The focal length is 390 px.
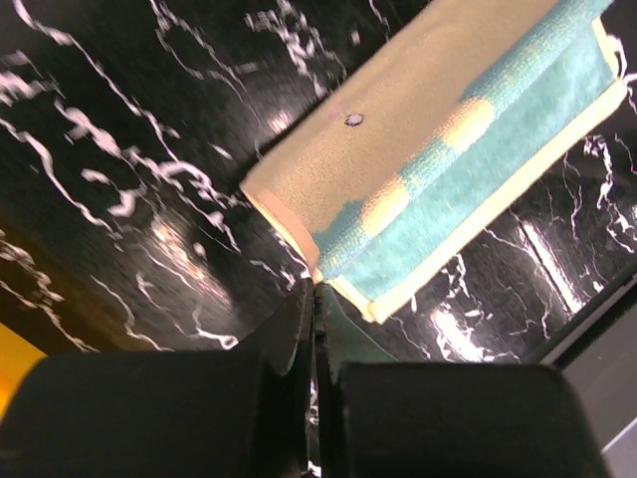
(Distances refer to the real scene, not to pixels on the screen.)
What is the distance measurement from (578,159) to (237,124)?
0.827 feet

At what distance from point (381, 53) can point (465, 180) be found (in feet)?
0.320

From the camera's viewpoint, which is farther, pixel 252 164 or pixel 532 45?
pixel 252 164

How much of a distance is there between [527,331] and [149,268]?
29.5 centimetres

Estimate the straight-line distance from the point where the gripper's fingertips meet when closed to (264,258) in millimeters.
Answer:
102

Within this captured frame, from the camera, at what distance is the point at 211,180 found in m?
0.225

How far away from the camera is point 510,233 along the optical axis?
0.955 ft

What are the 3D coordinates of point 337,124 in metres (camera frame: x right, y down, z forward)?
(0.010, -0.064, 0.211)

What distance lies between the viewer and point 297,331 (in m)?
0.093

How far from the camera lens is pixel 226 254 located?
239 mm

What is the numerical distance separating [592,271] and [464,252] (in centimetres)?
13.2

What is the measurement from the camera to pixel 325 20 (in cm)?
21.8

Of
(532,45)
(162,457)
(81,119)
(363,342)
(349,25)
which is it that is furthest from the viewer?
(349,25)

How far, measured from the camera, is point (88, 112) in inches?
7.87

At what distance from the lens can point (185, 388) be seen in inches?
1.27

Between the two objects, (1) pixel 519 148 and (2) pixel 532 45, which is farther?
(1) pixel 519 148

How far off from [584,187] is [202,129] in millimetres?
284

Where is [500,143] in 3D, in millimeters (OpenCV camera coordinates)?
(120, -66, 258)

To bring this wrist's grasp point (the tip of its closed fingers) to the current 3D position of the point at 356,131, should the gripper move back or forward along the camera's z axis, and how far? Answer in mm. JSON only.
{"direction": "forward", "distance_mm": 53}

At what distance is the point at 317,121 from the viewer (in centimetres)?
22.2

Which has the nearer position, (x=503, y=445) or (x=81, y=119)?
(x=503, y=445)

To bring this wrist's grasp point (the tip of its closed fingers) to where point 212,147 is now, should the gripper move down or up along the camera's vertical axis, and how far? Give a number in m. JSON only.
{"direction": "up", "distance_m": 0.073}

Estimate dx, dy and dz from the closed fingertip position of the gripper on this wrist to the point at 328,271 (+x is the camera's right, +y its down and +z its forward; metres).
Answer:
(0.005, -0.008, 0.005)

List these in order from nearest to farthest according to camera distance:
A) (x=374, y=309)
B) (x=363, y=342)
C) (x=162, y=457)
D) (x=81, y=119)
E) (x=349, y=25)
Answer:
(x=162, y=457)
(x=363, y=342)
(x=81, y=119)
(x=349, y=25)
(x=374, y=309)

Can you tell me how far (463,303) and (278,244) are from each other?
0.152 m

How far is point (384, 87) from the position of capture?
0.209 meters

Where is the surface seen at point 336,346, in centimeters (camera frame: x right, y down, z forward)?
(0.4, 2.2, 8.3)
